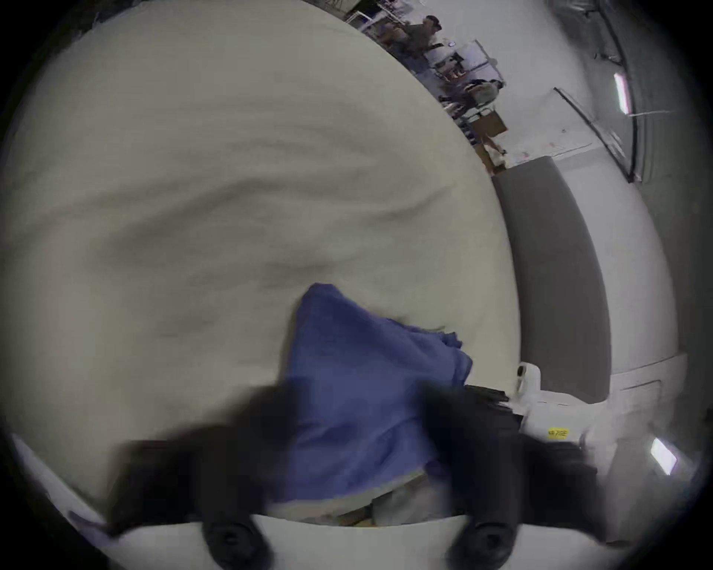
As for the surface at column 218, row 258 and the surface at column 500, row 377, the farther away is the surface at column 500, row 377.
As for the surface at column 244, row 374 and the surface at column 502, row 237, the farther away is the surface at column 502, row 237.
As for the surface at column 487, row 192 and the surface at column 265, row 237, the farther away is the surface at column 487, row 192.
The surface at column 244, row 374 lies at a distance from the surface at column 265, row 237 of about 4 inches.
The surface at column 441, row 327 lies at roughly 12 inches from the camera.
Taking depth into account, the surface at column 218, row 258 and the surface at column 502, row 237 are 43 inches apart.
